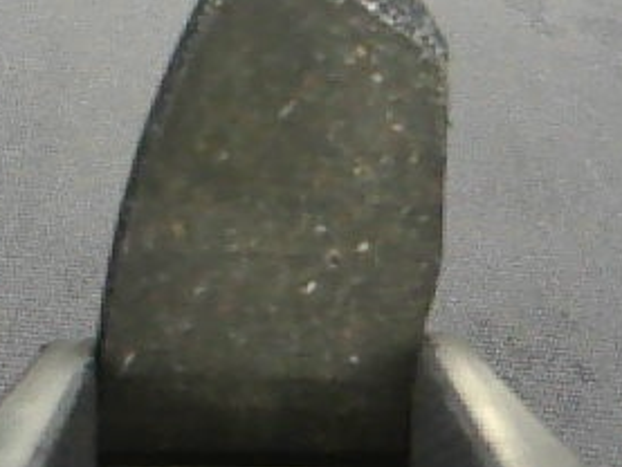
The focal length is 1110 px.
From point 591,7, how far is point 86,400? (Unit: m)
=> I get 0.476 m.
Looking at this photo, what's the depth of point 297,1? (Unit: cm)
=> It's roughly 11.4 cm from the lens.
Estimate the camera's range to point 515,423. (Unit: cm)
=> Maybe 10.5 cm.
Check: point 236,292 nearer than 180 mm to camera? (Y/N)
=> Y.
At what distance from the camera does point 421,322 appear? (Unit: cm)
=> 12.6 cm or so.
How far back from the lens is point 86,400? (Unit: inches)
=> Looks like 4.7 in.
